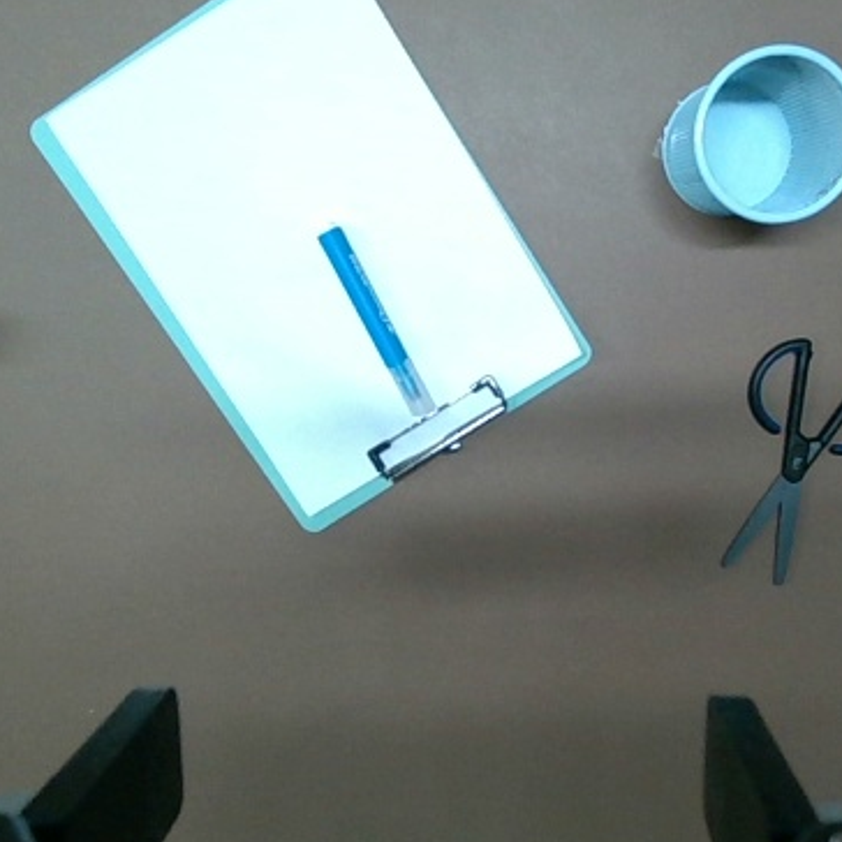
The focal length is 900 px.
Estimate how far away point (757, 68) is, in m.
0.478
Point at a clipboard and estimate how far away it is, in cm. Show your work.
Pixel: (276, 121)
Opposite edges: (176, 25), (449, 449)
Size in pixels = √((449 - 176)² + (449 - 25)²) = 504 px
Physical size ≈ 30.8 cm
Depth = focal length × physical size / size in pixels = 900 × 30.8 / 504 = 55.0 cm
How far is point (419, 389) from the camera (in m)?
0.573
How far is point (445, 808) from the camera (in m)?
0.623
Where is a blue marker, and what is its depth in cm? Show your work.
Pixel: (336, 248)
Opposite edges: (328, 232), (426, 415)
Size in pixels = √((426 - 328)² + (415 - 232)²) = 208 px
Physical size ≈ 13.0 cm
Depth = focal length × physical size / size in pixels = 900 × 13.0 / 208 = 56.2 cm
